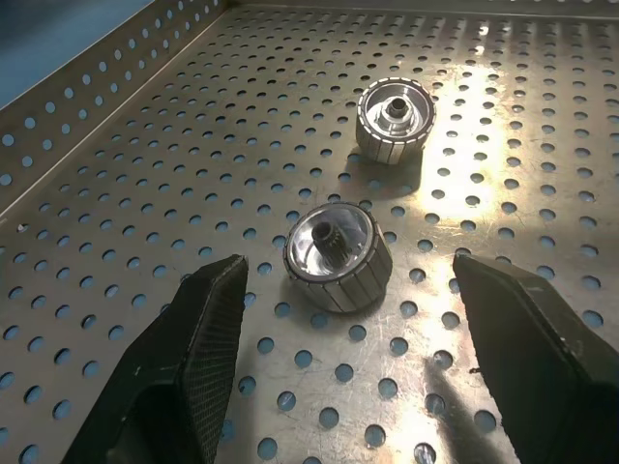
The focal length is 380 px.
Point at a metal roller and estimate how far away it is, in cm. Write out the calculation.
Location: (397, 113)
Edge pixels: (395, 77), (395, 163)
Apparent size = 163 - 77 = 86 px
Real size ≈ 4.4 cm
Depth = focal length * real size / apparent size = 380 * 4.4 / 86 = 19.4 cm
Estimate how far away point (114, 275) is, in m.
0.174
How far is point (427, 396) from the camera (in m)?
0.126
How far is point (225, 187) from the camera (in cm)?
20.2
